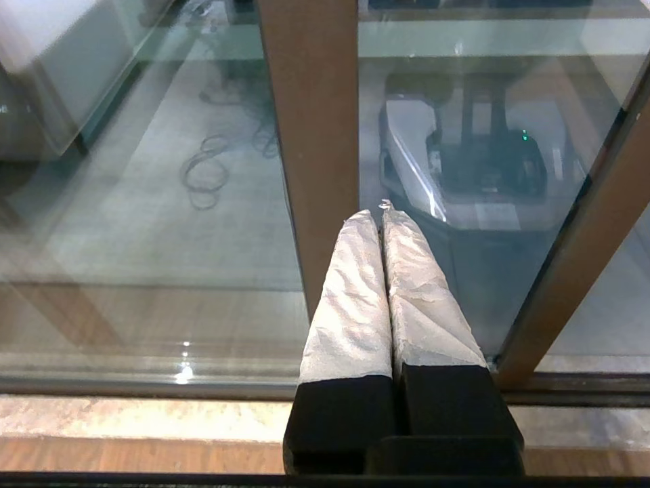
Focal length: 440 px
Give me the range from the camera to the spot at column 483, row 310.
A) 87.7 cm
B) 141.9 cm
C) 54.2 cm
D) 229.6 cm
A)

Checking: how far is the spot at column 583, row 392 from the spot at column 290, row 116?
A) 154.1 cm
B) 97.5 cm
B)

What is the distance between the camera and the spot at column 290, row 116?
A) 11.1 cm
B) 43.1 cm
C) 21.9 cm
B)

How much is the distance from the spot at column 483, row 310 to the spot at column 586, row 415?
A) 38.1 cm
B) 157.8 cm
C) 77.6 cm
D) 321.1 cm
A)

Could you tell me how far apart the spot at column 646, row 436 and the spot at column 196, row 374 really are?
A) 37.1 cm
B) 62.6 cm
C) 178.3 cm
D) 105.7 cm
D)

How far back from the lens is the spot at column 586, row 415?
A) 173.3 cm
B) 95.9 cm
C) 53.1 cm
B)

What's the distance to the spot at column 583, row 392 from the camera position?
A) 169.7 cm
B) 99.5 cm
B)

